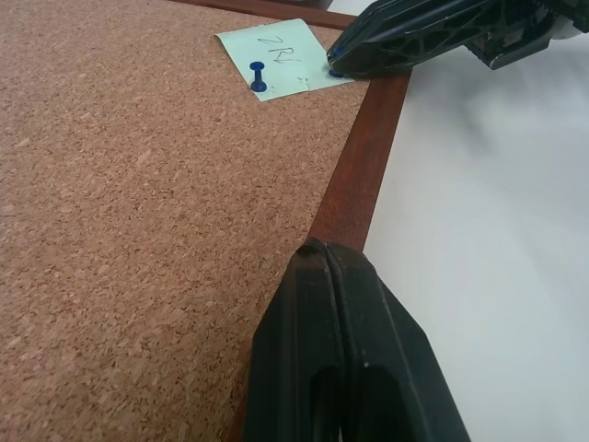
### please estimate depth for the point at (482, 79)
about 20.9 centimetres

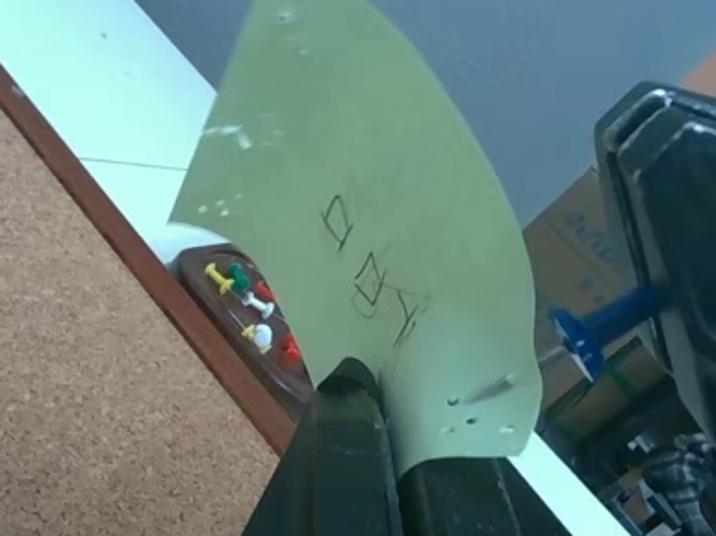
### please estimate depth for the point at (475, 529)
about 6.4 centimetres

